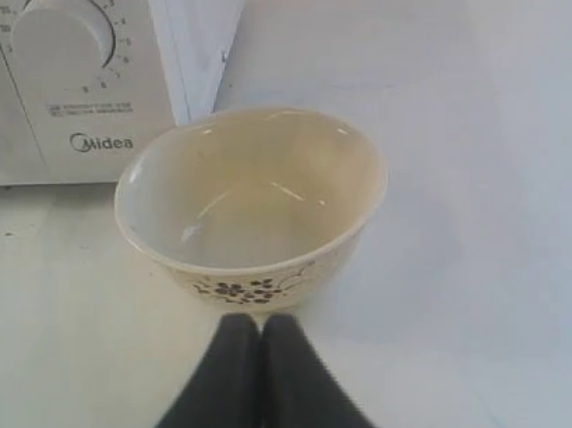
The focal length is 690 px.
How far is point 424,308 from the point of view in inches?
12.53

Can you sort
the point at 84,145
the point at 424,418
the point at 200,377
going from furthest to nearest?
the point at 84,145 > the point at 424,418 > the point at 200,377

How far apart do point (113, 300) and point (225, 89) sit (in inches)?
8.49

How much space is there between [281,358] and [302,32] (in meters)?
0.50

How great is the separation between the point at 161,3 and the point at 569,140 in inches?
9.79

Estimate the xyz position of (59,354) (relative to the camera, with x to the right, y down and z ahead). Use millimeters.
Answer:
(-104, 64, 313)

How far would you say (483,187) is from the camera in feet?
1.27

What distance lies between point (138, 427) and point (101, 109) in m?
0.17

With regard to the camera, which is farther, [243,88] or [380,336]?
[243,88]

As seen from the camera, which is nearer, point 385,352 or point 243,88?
point 385,352

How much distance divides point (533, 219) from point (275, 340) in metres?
0.29

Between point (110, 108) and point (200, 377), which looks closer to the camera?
point (200, 377)

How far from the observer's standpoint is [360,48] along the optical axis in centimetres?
53.7

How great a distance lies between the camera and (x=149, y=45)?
0.34 metres

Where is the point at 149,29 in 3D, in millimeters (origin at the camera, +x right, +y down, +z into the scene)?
(-68, -92, 337)

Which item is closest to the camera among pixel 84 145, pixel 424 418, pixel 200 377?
pixel 200 377

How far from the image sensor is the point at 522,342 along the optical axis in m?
0.30

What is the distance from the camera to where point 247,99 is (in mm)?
488

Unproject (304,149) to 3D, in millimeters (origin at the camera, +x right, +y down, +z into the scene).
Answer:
(10, -34, 365)

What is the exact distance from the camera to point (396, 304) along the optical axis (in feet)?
1.05

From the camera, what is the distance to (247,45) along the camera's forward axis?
55.9cm

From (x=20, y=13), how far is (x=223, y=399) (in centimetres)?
29.0

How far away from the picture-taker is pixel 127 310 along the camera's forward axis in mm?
332
